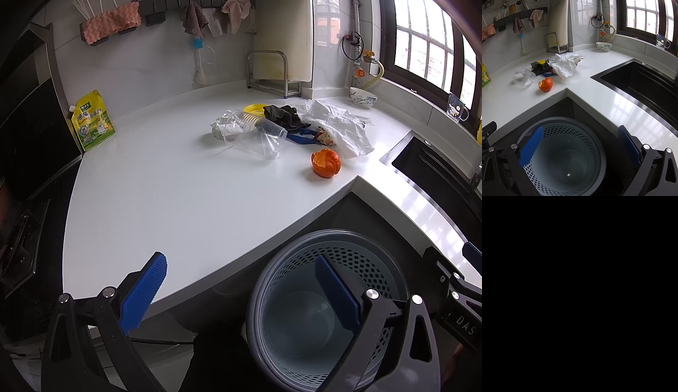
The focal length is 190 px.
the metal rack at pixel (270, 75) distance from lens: 52.9 cm
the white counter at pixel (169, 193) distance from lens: 25.4 cm
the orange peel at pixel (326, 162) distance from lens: 24.2 cm
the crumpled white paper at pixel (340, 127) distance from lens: 28.3 cm
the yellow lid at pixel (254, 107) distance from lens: 44.5 cm
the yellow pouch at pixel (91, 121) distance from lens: 39.1 cm
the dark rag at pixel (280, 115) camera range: 30.6 cm
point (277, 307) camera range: 40.1 cm
